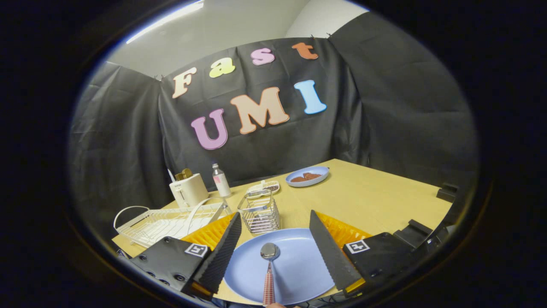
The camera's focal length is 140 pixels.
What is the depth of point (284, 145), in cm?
95.1
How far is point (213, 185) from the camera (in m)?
0.999
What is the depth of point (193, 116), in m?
0.927
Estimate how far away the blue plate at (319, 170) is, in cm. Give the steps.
Physical size ≈ 19.2 cm
Edge pixels: (286, 182), (328, 171)
Size in the image = sqrt((328 - 286)^2 + (182 - 171)^2) = 43 px
Distance = focal length * physical size / size in the image = 140 * 19.2 / 43 = 62.5 cm
